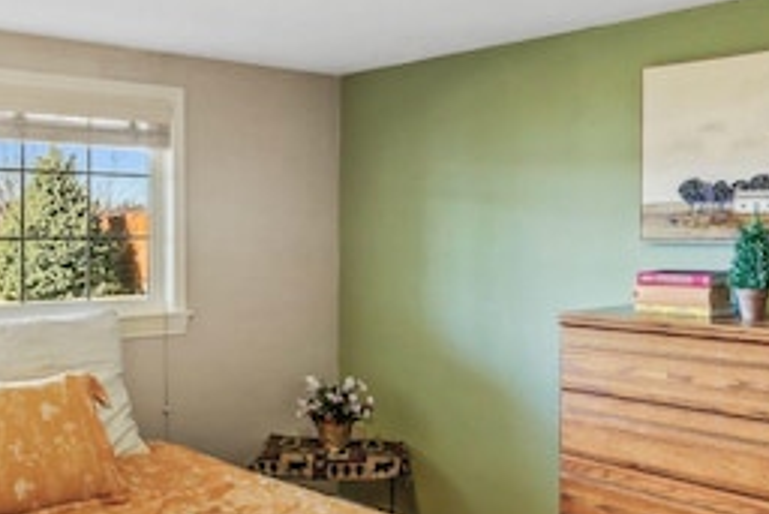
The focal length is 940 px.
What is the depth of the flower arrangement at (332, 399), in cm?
409.4
